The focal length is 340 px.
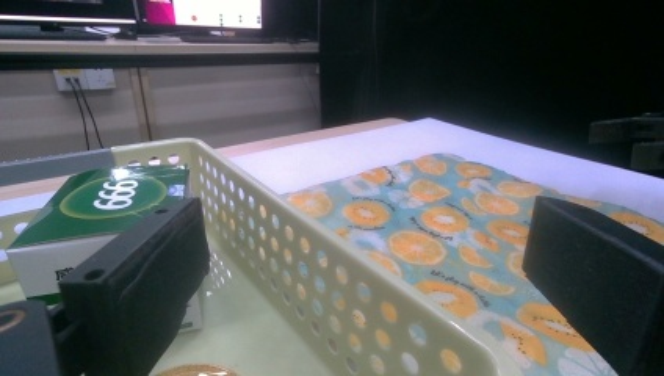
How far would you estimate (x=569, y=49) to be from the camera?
2.552 ft

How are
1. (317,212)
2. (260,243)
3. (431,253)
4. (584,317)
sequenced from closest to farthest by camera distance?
(584,317) → (260,243) → (431,253) → (317,212)

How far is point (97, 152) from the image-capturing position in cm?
25.7

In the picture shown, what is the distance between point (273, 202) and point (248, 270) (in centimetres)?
7.4

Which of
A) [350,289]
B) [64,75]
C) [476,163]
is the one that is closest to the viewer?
[350,289]

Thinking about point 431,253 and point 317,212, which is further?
point 317,212

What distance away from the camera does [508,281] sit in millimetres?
271

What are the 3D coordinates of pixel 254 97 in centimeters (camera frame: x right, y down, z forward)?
(-38.2, -44.3, 166.3)

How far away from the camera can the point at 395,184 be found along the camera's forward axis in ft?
1.365

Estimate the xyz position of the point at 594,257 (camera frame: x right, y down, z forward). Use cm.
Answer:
(5.5, 1.5, 7.1)

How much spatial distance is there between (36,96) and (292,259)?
141.3cm

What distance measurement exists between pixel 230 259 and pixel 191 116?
1405 millimetres

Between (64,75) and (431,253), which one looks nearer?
(431,253)

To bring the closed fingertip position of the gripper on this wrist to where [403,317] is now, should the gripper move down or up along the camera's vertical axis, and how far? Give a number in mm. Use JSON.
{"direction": "down", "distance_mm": 45}

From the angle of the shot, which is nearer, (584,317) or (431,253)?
(584,317)

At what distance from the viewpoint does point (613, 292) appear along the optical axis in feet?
0.219

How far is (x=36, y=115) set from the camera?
1.165m

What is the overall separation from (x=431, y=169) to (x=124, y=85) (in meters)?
1.324

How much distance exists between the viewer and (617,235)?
69mm

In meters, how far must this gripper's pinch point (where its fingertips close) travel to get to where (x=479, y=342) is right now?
0.061

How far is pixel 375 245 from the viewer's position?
11.86 inches

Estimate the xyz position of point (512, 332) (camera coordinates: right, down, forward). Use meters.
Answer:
(0.120, 0.096, 0.225)

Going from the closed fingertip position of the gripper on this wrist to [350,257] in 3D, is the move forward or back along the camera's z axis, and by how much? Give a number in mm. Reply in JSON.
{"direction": "forward", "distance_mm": 46}

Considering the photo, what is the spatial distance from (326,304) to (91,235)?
123 mm

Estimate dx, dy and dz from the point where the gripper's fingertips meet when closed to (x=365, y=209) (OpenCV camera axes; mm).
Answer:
(25, 14, 242)

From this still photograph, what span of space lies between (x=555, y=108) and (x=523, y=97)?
0.281 feet

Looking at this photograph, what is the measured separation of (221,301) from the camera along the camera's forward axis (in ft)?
0.773
